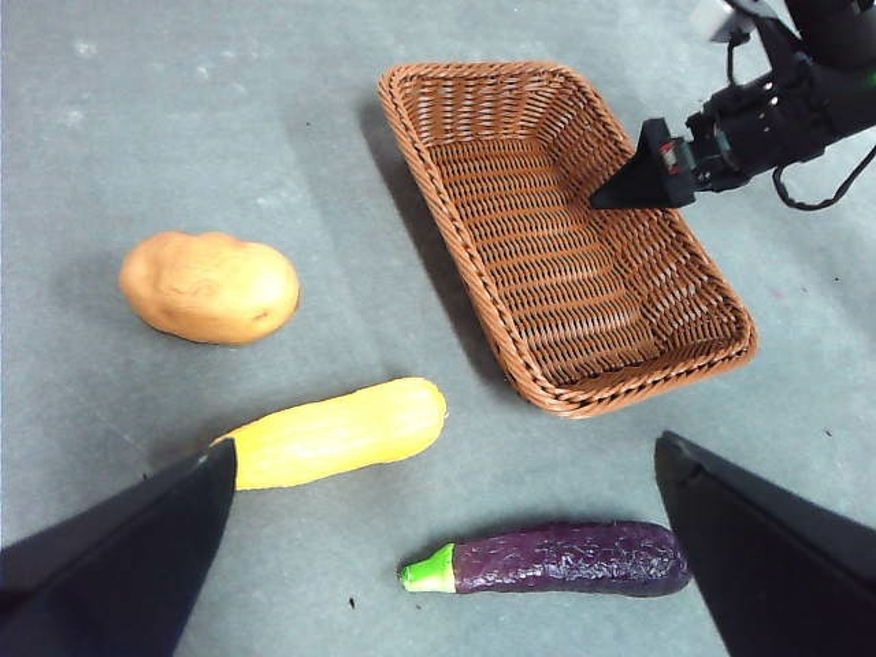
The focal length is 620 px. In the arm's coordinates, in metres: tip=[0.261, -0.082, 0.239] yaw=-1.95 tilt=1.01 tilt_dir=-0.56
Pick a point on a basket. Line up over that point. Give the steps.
Basket: pixel (607, 308)
Where the gripper would land: (323, 640)
Offset right in the image: about 0.186 m
Offset up in the image: about 0.235 m
Image right, in the arm's axes = (cos(yaw), sin(yaw)) = (cos(-1.95), sin(-1.95)) = (-0.370, -0.929)
Image up, in the arm's axes = (-sin(yaw), cos(yaw)) = (0.929, -0.370)
Move = offset right * image right + offset up * image up = 0.186 * (-0.370, -0.929) + 0.235 * (0.929, -0.370) = (0.149, -0.260) m
Goal = tip + move = (0.261, -0.082) + (0.149, -0.260) = (0.410, -0.342) m
Length of the move = sqrt(0.149^2 + (-0.260)^2) = 0.300 m
Already lined up (within 0.02 m)? 0.300 >= 0.02, so no
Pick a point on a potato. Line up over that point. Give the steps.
Potato: pixel (221, 288)
Where the gripper would land: (323, 640)
Offset right in the image: about -0.080 m
Offset up in the image: about 0.157 m
Image right, in the arm's axes = (cos(yaw), sin(yaw)) = (cos(-1.95), sin(-1.95)) = (-0.370, -0.929)
Image up, in the arm's axes = (-sin(yaw), cos(yaw)) = (0.929, -0.370)
Move = offset right * image right + offset up * image up = -0.080 * (-0.370, -0.929) + 0.157 * (0.929, -0.370) = (0.175, 0.016) m
Goal = tip + move = (0.261, -0.082) + (0.175, 0.016) = (0.436, -0.066) m
Length of the move = sqrt(0.175^2 + 0.016^2) = 0.176 m
Already lined up (within 0.02 m)? 0.176 >= 0.02, so no
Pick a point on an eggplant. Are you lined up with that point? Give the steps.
Eggplant: pixel (624, 557)
Where the gripper would land: (323, 640)
Offset right in the image: about 0.155 m
Offset up in the image: about 0.043 m
Image right, in the arm's axes = (cos(yaw), sin(yaw)) = (cos(-1.95), sin(-1.95)) = (-0.370, -0.929)
Image up, in the arm's axes = (-sin(yaw), cos(yaw)) = (0.929, -0.370)
Move = offset right * image right + offset up * image up = 0.155 * (-0.370, -0.929) + 0.043 * (0.929, -0.370) = (-0.017, -0.160) m
Goal = tip + move = (0.261, -0.082) + (-0.017, -0.160) = (0.244, -0.242) m
Length of the move = sqrt((-0.017)^2 + (-0.160)^2) = 0.161 m
Lined up (within 0.02 m)? 0.161 >= 0.02, so no
